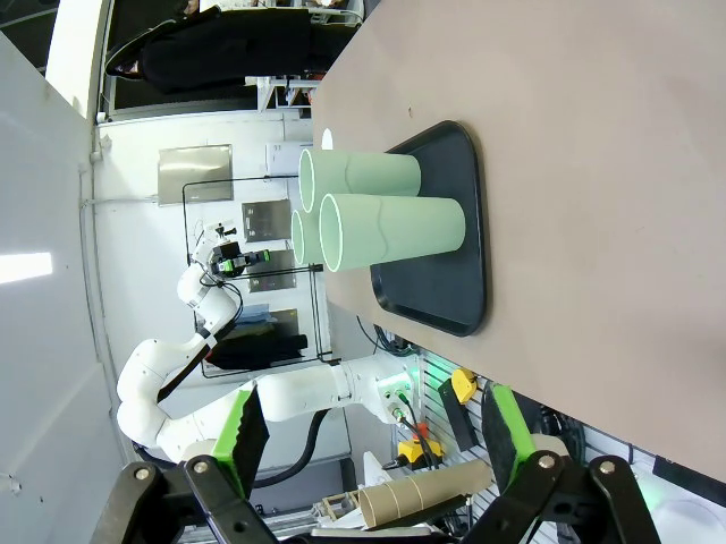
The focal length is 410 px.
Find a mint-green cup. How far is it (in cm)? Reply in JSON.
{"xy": [366, 229], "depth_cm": 42.4}
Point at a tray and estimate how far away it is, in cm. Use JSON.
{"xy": [437, 291], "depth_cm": 56.0}
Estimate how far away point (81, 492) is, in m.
2.395
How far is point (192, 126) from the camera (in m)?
3.800
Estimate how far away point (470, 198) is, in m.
0.459
